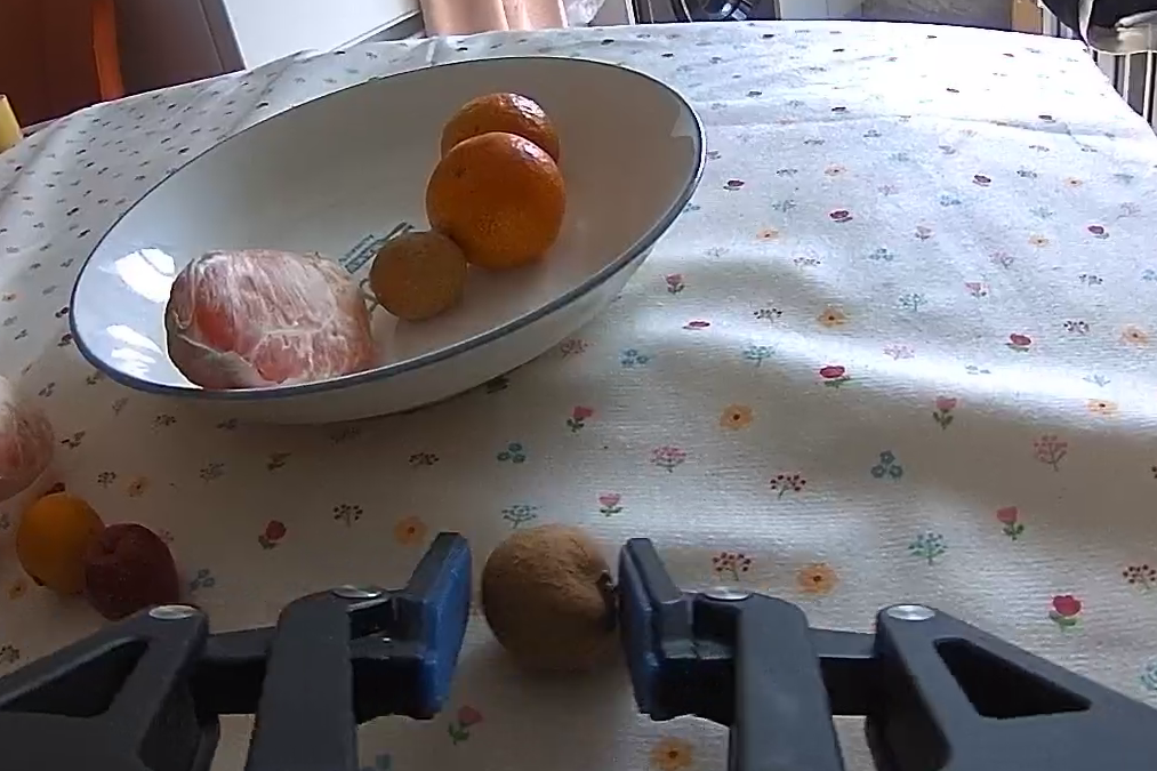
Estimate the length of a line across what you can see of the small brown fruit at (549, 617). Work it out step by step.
Real span ≈ 2.7 cm
Edge pixels: (542, 525), (554, 670)
Apparent span = √((554 − 542)² + (670 − 525)²) = 145 px
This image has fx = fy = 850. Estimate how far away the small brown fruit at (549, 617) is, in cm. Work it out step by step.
Distance from the camera = focal length × real span ÷ apparent span = 850 × 2.7 ÷ 145 = 15.8 cm
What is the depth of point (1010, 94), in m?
0.326
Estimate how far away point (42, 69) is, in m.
1.066
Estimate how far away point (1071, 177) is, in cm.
26.1
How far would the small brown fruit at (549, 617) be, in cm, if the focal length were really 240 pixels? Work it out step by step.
Distance from the camera = focal length × real span ÷ apparent span = 240 × 2.7 ÷ 145 = 4.5 cm
